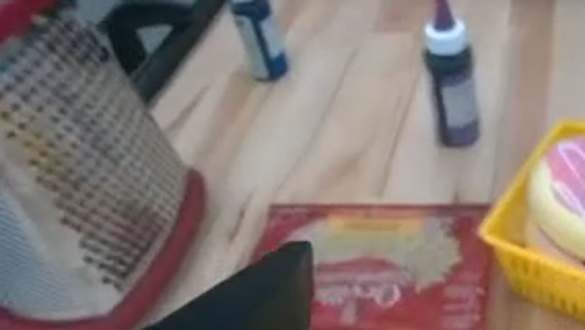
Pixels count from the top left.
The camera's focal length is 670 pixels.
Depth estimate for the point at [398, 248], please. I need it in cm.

Roughly 42.3 cm.

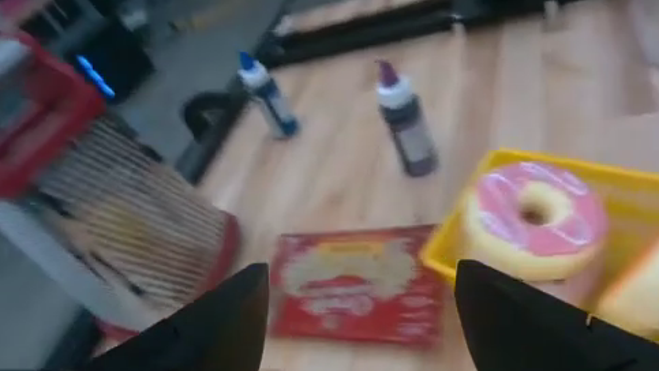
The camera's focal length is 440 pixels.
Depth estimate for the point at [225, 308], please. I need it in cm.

Roughly 7.6 cm.

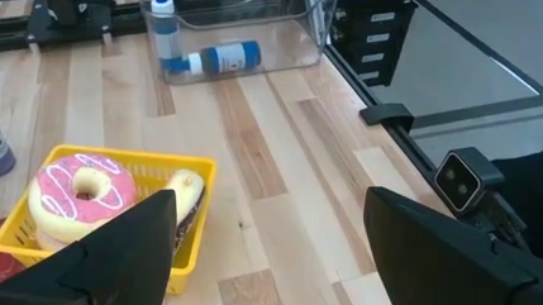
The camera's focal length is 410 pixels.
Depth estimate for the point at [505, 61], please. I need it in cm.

Roughly 226.7 cm.

